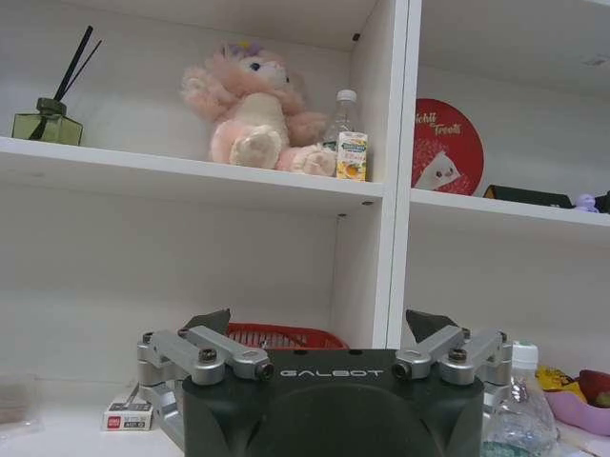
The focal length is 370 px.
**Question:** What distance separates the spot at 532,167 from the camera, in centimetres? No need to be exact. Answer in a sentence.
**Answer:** The spot at 532,167 has a depth from the camera of 77 centimetres.

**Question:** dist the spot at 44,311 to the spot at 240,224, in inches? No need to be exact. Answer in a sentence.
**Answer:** The direct distance between the spot at 44,311 and the spot at 240,224 works out to 14 inches.

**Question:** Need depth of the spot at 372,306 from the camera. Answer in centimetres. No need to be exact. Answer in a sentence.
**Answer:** Relative to the camera, the spot at 372,306 sits at a depth of 47 centimetres.

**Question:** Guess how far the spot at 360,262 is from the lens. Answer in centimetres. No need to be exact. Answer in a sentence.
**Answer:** In camera coordinates, the spot at 360,262 has a depth of 54 centimetres.

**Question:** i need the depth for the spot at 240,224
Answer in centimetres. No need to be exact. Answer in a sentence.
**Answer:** The distance between the lens and the spot at 240,224 is 67 centimetres.

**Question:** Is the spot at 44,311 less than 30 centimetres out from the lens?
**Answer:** no

